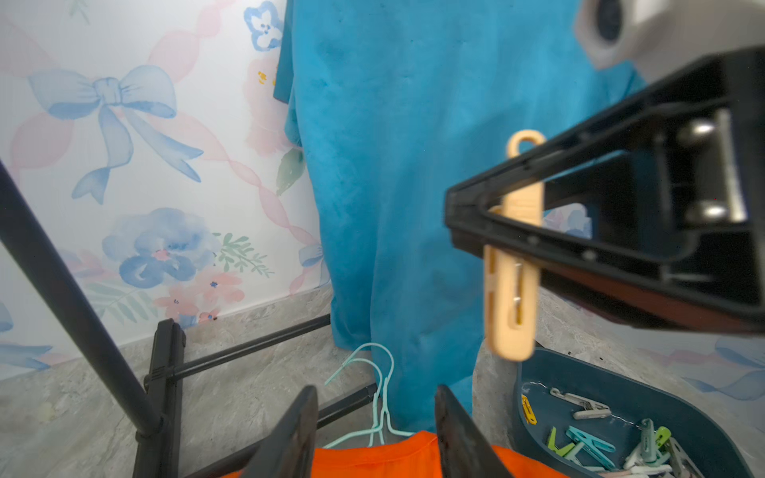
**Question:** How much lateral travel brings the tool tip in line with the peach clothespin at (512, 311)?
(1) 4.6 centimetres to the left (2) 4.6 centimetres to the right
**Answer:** (2)

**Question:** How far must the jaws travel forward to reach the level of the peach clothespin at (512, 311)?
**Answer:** 0.9 centimetres

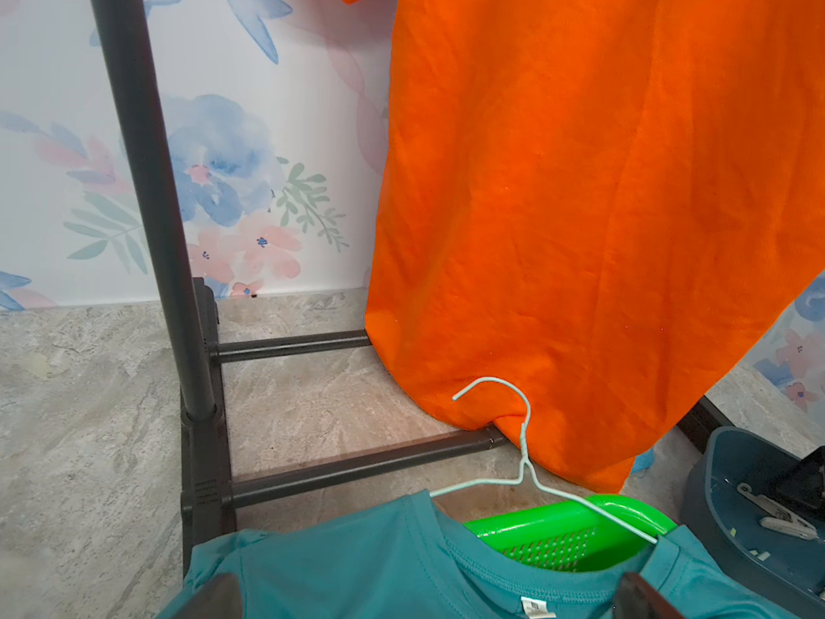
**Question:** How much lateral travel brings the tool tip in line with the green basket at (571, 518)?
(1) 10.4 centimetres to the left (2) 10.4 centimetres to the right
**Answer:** (2)

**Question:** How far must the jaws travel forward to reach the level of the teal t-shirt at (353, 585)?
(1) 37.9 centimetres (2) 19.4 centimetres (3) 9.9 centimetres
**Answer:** (3)

